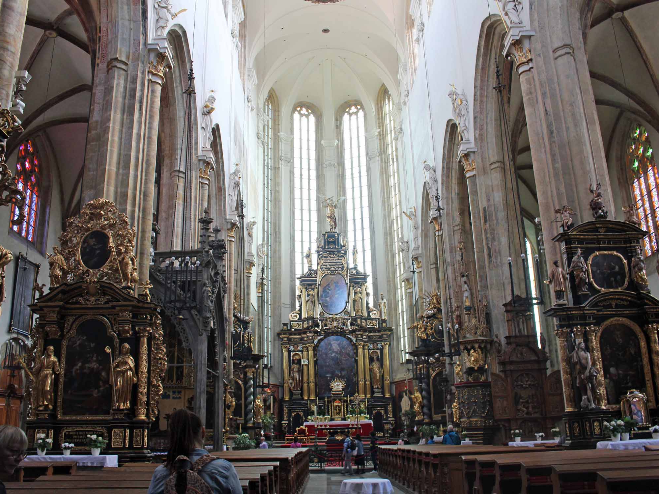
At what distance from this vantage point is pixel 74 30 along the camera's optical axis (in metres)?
17.3

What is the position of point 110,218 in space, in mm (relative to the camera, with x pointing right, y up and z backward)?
(-3647, 475, -10247)

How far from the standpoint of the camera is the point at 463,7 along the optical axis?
19.1 metres

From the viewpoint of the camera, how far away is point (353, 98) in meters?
40.1

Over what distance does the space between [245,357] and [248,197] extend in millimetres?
11079

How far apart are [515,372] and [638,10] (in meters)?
11.7

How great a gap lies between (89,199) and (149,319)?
9.18 feet

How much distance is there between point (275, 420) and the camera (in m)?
31.7

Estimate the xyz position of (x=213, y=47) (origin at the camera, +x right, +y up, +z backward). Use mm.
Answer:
(-3943, 6759, -20900)

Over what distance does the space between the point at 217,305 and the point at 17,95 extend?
7.80 meters

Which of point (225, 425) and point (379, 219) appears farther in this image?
point (379, 219)

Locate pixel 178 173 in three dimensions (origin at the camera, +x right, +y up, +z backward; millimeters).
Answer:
(-4189, 2028, -17021)

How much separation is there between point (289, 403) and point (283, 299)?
661 cm

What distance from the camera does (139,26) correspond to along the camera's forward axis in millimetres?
12953

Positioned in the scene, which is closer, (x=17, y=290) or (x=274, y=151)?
(x=17, y=290)

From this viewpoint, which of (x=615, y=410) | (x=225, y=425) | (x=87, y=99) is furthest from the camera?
(x=87, y=99)

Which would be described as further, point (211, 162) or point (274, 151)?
point (274, 151)

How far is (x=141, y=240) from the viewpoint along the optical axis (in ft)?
37.5

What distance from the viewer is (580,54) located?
42.8ft

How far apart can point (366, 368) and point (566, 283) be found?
22423 mm

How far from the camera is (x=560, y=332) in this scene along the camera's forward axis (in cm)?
1095

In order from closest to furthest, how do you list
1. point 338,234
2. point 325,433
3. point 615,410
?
point 615,410 < point 325,433 < point 338,234

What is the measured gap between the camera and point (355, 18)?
33.2 meters
